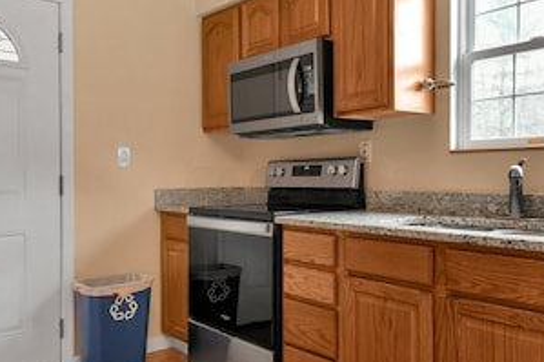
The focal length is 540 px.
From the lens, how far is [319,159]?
10.1 feet

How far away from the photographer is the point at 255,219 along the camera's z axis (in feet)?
8.37

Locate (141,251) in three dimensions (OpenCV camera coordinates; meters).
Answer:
(-0.81, 0.44, 3.40)

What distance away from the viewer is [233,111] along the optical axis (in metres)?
3.27

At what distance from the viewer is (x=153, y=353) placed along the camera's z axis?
3365mm

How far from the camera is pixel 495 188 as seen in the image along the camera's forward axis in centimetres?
227

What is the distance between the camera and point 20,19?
2.96 m

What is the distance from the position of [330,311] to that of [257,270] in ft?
1.62

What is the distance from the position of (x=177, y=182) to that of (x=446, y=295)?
7.19 feet

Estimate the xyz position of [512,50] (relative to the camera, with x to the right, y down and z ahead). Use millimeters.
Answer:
(1052, -573, 2313)

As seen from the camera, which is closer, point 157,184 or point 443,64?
point 443,64

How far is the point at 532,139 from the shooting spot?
7.12 ft

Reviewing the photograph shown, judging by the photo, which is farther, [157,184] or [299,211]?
[157,184]

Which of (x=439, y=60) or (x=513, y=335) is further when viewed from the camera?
(x=439, y=60)

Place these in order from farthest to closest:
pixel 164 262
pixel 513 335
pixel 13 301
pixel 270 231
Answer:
1. pixel 164 262
2. pixel 13 301
3. pixel 270 231
4. pixel 513 335

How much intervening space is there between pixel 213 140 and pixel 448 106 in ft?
5.72

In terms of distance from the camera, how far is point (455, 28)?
2483mm

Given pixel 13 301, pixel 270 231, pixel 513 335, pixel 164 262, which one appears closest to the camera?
pixel 513 335

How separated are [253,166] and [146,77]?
2.95ft

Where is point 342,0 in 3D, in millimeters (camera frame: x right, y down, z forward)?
(351, -883, 2634)

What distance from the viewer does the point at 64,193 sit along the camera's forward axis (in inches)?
122

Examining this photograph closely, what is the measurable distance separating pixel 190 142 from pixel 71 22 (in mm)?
1007

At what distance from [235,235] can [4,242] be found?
1235mm
